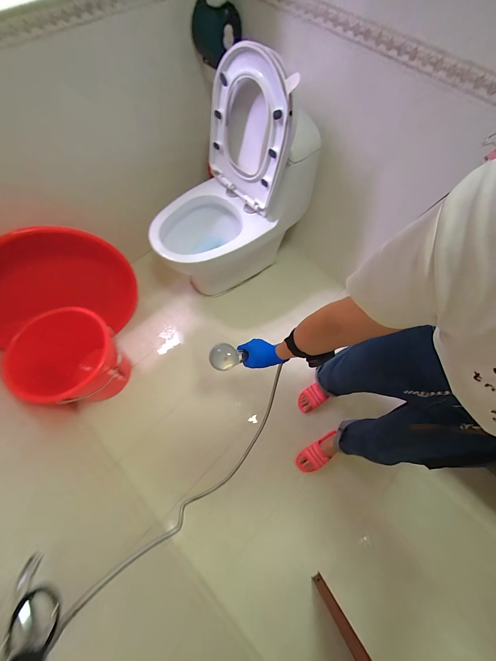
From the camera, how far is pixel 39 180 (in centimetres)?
114.6

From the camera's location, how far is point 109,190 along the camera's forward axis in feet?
4.222

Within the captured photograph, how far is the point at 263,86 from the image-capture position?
2.552ft

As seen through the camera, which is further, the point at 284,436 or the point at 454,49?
the point at 284,436

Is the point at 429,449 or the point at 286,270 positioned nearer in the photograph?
the point at 429,449

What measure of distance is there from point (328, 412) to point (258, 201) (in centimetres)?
98.1

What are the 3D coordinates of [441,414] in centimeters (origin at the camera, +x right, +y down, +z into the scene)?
(40.1, 17.4, 52.0)

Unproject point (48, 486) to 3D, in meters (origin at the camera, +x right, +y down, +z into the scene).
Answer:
(-0.637, 0.497, 0.799)

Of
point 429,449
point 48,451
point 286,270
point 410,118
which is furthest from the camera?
point 286,270

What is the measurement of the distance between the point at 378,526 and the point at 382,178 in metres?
1.505

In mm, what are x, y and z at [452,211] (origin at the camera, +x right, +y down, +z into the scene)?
(151, -88, 185)

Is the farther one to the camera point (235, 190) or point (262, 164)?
point (235, 190)

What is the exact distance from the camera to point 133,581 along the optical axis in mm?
766

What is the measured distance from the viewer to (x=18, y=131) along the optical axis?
941 millimetres

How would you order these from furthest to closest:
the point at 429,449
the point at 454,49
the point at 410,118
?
the point at 410,118 → the point at 454,49 → the point at 429,449

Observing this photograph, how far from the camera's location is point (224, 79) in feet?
2.726

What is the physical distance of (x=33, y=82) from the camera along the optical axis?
80.0 cm

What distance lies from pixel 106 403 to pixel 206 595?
79.4 centimetres

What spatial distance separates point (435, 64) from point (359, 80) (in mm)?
180

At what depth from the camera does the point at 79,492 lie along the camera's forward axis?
0.845m

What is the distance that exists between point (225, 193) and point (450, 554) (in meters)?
1.859

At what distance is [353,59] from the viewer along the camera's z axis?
66.1 centimetres

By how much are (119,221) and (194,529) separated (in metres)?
1.583
